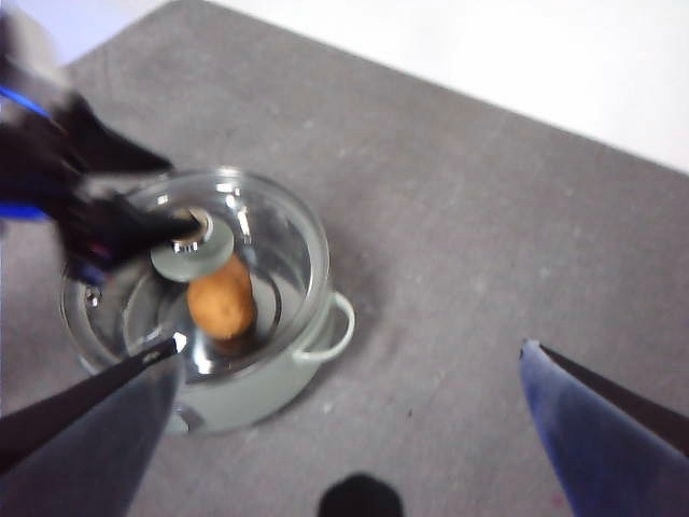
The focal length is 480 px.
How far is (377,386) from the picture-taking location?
0.528 meters

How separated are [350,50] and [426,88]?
168mm

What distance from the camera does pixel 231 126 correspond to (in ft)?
2.473

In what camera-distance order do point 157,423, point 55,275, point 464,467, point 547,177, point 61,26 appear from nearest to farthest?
point 157,423 → point 464,467 → point 55,275 → point 547,177 → point 61,26

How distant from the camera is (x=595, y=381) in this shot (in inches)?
4.09

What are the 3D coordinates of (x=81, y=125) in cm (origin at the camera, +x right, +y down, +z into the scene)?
(-18.4, -8.9, 33.0)

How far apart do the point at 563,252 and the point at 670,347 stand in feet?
0.521

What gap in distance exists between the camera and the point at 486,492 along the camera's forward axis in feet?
1.546

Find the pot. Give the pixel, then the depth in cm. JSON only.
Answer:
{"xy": [292, 377], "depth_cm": 45.0}

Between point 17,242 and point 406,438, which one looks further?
point 17,242

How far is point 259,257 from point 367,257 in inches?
5.78

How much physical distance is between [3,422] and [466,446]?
476mm

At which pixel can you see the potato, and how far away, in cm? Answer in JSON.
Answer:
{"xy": [223, 303], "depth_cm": 46.8}

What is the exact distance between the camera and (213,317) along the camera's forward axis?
0.468m

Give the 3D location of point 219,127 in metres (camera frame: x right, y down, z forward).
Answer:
(-0.207, -0.200, 0.752)

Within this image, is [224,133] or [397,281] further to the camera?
[224,133]

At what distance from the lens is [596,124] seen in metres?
0.735

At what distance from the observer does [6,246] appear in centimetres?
62.2

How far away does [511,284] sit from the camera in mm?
601
